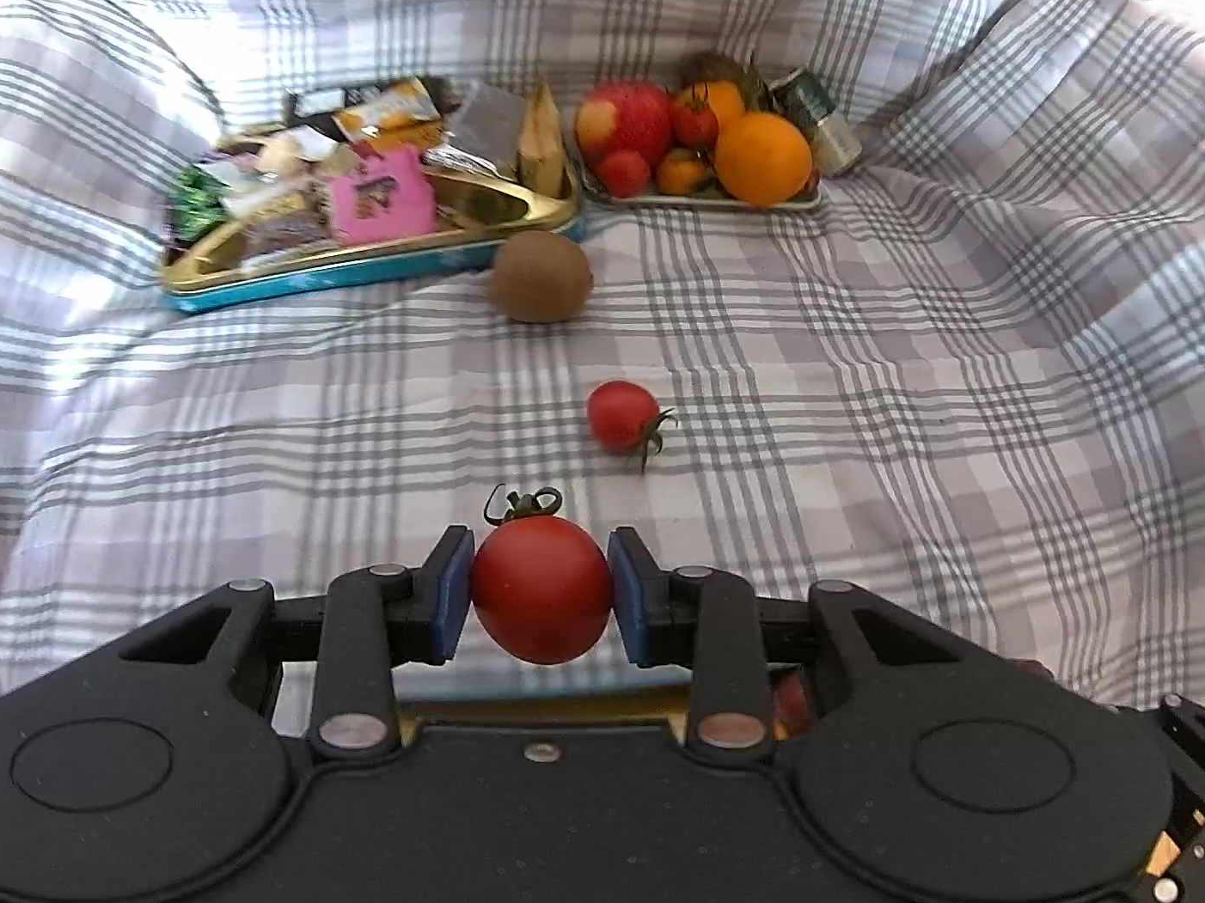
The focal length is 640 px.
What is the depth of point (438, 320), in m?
0.38
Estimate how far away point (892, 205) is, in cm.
46.0
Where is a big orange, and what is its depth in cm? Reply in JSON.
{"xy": [761, 152], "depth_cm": 39.7}
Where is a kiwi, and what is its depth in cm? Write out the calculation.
Position in the image: (541, 276)
Opposite edges: (493, 266), (590, 290)
Span in the image = √((590 − 493)² + (290 − 266)²) = 100 px
True span ≈ 5.7 cm
Distance from the camera = focal length × true span / span in the image = 640 × 5.7 / 100 = 36.5 cm
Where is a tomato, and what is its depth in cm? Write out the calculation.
Position in the image: (541, 578)
Opposite edges: (489, 535), (595, 642)
Span in the image = √((595 − 489)² + (642 − 535)²) = 151 px
True span ≈ 3.3 cm
Distance from the camera = focal length × true span / span in the image = 640 × 3.3 / 151 = 14.0 cm
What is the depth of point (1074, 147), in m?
0.32
